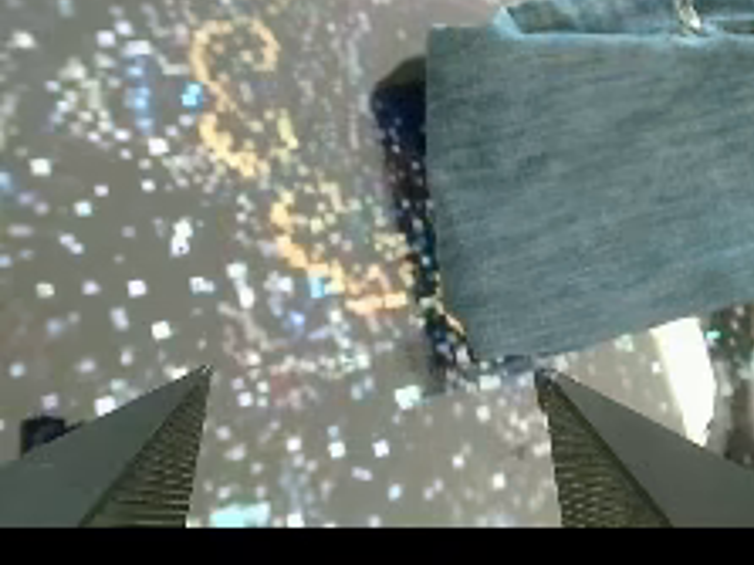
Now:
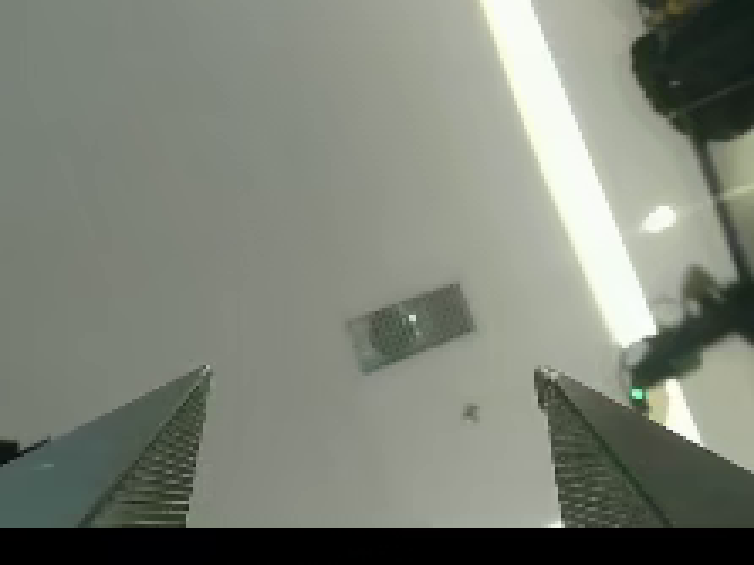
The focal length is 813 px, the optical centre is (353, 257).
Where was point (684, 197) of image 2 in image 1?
out of view
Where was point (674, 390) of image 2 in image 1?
out of view
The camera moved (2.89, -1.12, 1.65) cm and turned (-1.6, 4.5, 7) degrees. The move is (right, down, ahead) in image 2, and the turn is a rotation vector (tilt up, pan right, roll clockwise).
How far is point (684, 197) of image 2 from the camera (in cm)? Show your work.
Match in image 1: out of view, so can't triangulate
Depth ≈ 61.2 cm
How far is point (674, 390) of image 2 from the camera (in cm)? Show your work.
Match in image 1: out of view, so can't triangulate
Depth ≈ 56.6 cm
